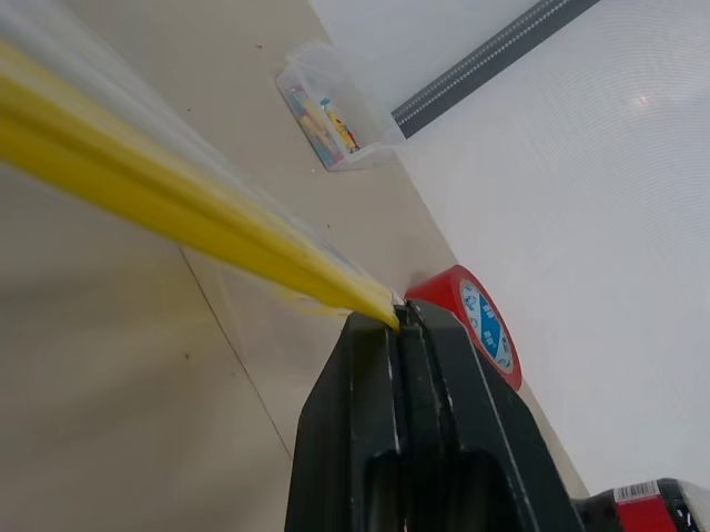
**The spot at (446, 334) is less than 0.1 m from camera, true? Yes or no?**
Yes.

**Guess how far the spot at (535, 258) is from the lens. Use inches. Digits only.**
25

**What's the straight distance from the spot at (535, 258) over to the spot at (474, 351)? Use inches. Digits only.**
25

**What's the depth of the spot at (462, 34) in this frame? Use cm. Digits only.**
65

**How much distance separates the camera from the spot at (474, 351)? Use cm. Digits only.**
7

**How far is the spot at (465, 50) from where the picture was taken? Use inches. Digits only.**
26

